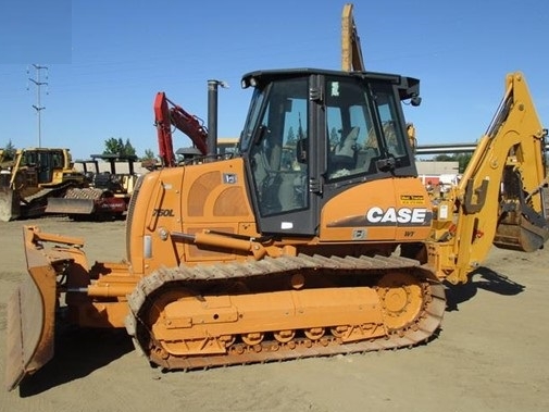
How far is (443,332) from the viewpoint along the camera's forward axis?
616 centimetres

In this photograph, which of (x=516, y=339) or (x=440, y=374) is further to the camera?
(x=516, y=339)

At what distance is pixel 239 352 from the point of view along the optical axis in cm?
518

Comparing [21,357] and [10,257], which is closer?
[21,357]

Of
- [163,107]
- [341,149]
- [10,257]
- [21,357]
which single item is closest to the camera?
[21,357]

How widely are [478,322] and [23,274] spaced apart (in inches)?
297

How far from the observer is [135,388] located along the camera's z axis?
4619 mm

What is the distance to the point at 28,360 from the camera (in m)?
4.43

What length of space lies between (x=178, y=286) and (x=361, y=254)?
2.06m

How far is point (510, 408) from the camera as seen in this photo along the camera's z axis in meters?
4.20

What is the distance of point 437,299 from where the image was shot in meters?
5.79

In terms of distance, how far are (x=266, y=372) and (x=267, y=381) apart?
201 mm

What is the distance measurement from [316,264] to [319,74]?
1.89m

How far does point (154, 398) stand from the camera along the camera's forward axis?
442cm

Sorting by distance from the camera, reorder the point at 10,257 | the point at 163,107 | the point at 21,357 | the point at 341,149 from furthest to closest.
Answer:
the point at 10,257, the point at 163,107, the point at 341,149, the point at 21,357

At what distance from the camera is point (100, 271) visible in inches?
227

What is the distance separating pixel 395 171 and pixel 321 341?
6.37 feet

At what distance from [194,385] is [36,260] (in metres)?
1.83

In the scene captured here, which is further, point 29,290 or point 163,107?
point 163,107

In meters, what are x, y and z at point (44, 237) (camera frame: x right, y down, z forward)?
(-2.48, 0.34, 5.94)

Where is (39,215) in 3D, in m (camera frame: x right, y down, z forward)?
(-8.97, 0.38, 21.12)

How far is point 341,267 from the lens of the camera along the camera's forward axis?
5.25 meters

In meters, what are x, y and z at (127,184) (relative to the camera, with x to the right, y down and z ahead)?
(-5.87, -0.86, 22.06)
